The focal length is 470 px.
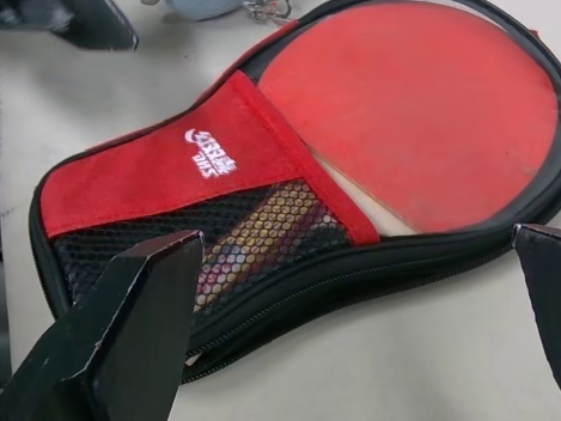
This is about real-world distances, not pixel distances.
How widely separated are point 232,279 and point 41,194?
0.328 ft

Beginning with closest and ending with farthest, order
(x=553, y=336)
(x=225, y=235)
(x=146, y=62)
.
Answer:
(x=553, y=336)
(x=225, y=235)
(x=146, y=62)

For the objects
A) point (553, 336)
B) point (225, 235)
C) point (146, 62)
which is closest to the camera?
point (553, 336)

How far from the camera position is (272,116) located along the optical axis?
9.06 inches

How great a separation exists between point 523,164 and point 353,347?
0.387 ft

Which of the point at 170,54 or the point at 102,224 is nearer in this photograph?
the point at 102,224

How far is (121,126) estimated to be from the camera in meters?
0.272

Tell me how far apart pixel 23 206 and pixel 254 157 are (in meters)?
0.126

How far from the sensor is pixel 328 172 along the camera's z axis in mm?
221

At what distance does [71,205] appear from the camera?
0.695 feet

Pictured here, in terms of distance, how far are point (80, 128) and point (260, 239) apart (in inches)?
5.68

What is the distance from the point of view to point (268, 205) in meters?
0.204

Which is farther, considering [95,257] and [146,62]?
[146,62]

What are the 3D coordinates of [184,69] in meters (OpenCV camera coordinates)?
(-0.058, -0.086, 0.289)

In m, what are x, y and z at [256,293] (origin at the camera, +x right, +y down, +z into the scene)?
(-0.009, 0.032, 0.184)

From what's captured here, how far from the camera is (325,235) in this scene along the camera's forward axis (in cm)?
19.6

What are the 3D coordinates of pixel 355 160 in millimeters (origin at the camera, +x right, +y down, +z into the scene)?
(36, -24, 225)

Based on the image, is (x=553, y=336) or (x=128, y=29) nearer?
(x=553, y=336)

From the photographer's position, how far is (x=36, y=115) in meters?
0.281

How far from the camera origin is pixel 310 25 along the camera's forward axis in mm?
275

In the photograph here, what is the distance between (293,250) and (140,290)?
0.123 metres

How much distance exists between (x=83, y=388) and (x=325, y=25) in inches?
9.99

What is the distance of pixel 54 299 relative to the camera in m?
0.194
